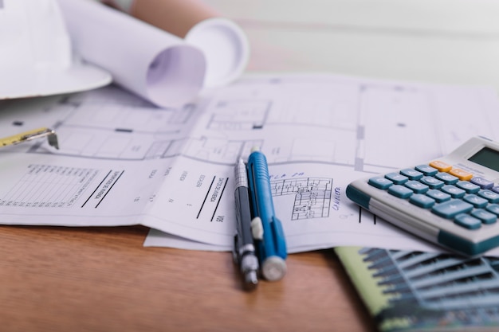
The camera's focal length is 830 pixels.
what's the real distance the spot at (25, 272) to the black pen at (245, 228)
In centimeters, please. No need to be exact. ~14 centimeters
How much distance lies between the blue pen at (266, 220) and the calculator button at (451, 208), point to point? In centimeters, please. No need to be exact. ~11 centimeters
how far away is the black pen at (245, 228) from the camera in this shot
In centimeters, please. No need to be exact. ~52 centimeters
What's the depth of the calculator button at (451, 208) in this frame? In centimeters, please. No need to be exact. ~51 centimeters
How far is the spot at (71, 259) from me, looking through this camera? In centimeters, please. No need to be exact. ~52 centimeters
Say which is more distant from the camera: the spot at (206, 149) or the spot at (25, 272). the spot at (206, 149)
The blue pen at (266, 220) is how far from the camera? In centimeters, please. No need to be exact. ~52 centimeters
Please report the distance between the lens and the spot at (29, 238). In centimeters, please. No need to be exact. ~54 centimeters
